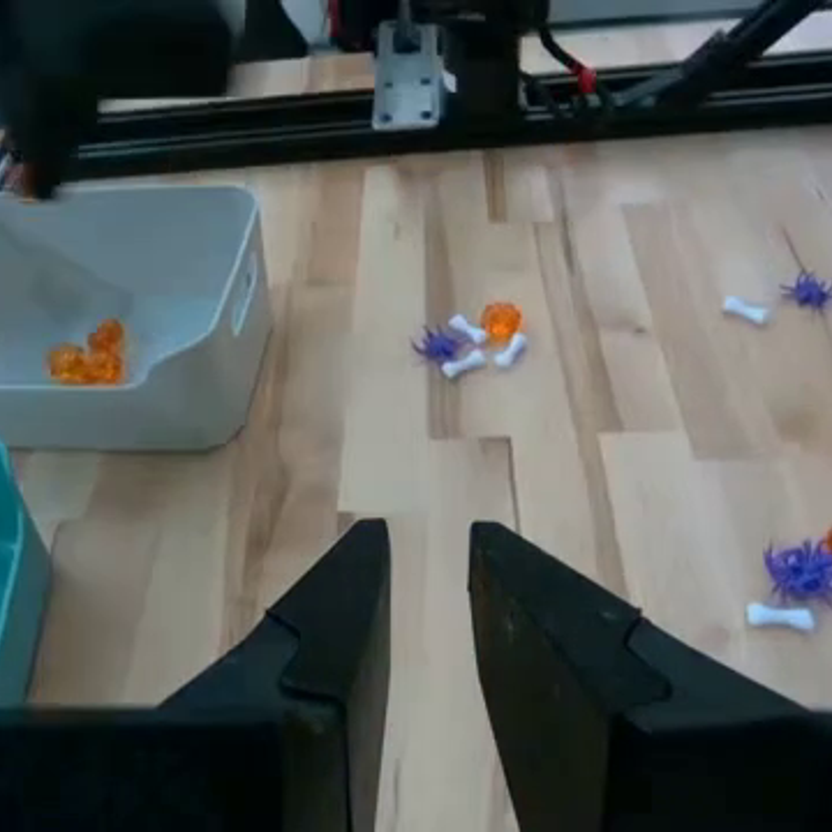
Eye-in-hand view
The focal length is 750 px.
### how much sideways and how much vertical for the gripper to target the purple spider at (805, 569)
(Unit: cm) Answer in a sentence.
To face the purple spider at (805, 569) head-on, the hand should translate 17.7 cm to the right and 11.1 cm down.

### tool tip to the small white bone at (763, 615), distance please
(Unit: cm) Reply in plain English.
Distance from the fingertips to the small white bone at (763, 615): 26.0 cm.

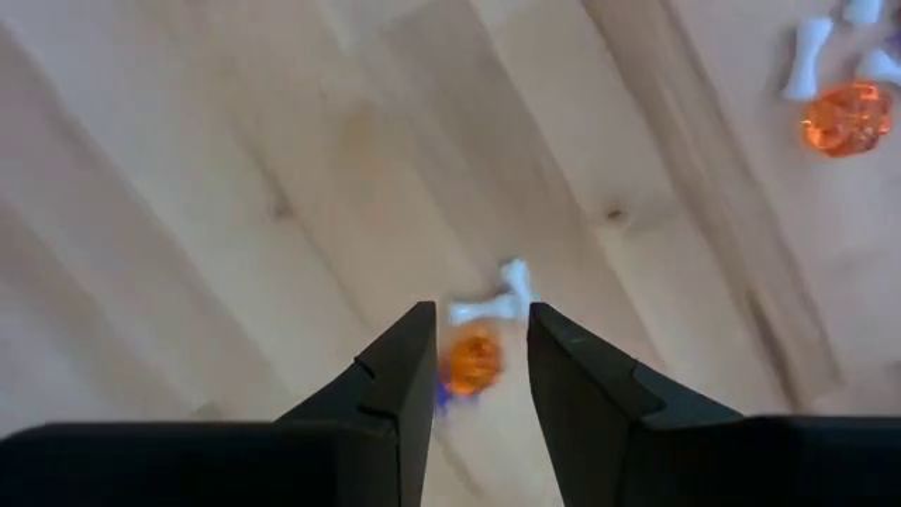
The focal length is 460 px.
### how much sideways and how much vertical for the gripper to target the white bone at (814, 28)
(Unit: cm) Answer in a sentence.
To face the white bone at (814, 28) head-on, the hand should translate 10.5 cm to the right and 7.1 cm up.

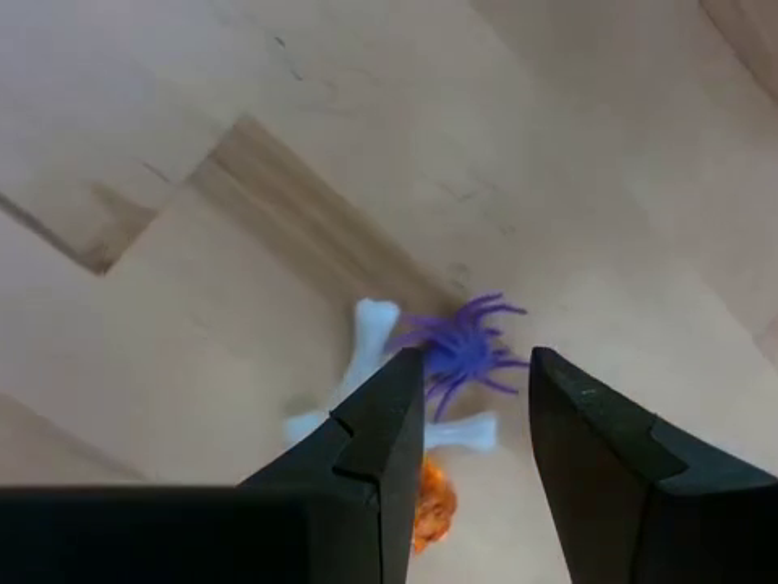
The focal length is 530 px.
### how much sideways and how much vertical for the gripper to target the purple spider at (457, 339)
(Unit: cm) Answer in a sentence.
To face the purple spider at (457, 339) head-on, the hand should translate 0.6 cm to the left and 0.2 cm up.

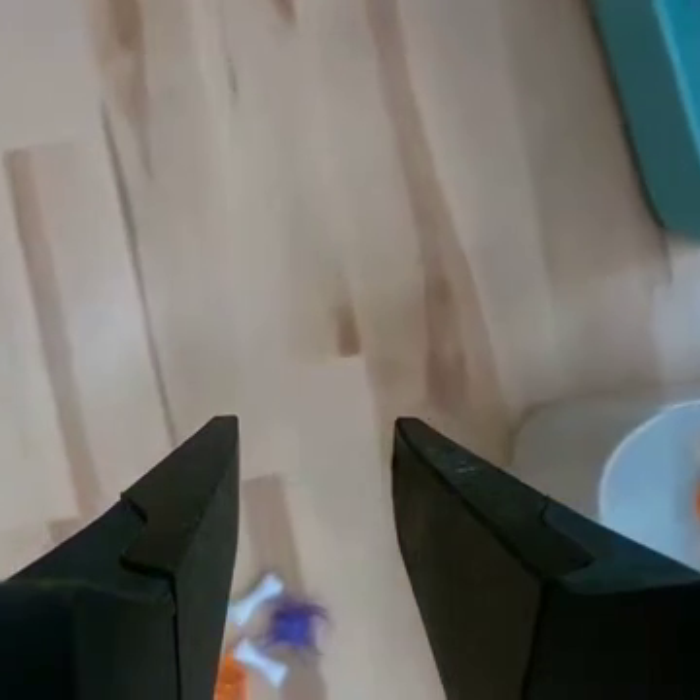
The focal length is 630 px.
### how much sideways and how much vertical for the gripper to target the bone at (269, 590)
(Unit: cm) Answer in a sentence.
To face the bone at (269, 590) head-on, the hand should translate 0.9 cm to the left and 13.8 cm down.

